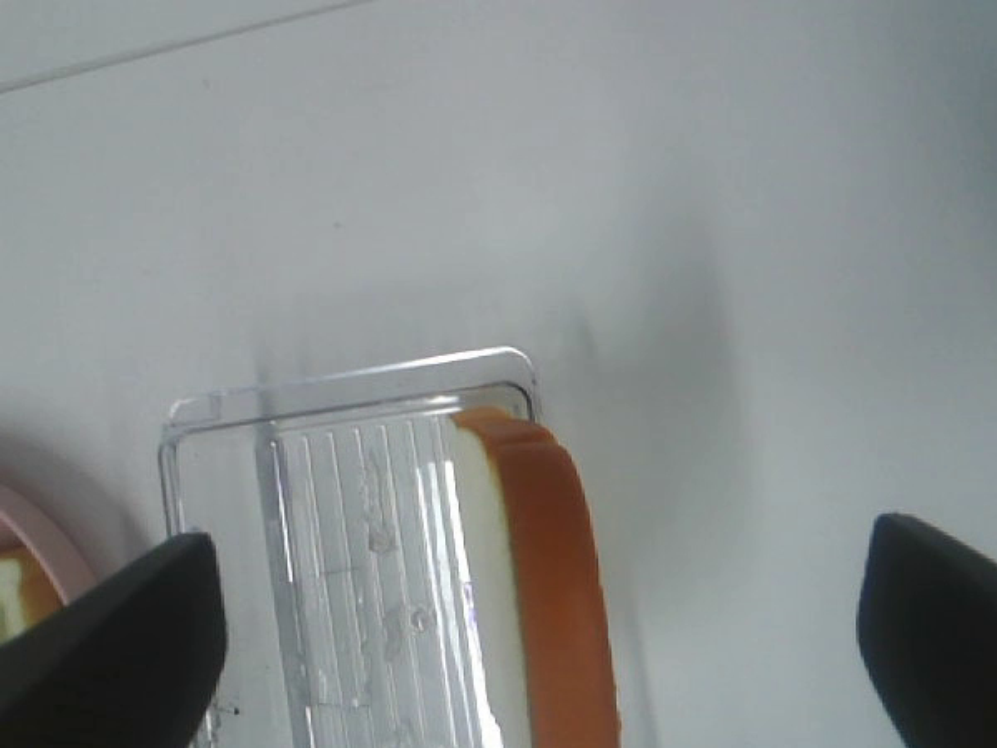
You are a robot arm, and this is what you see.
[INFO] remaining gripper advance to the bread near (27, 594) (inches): 6.9
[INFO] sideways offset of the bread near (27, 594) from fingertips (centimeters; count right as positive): -19.2
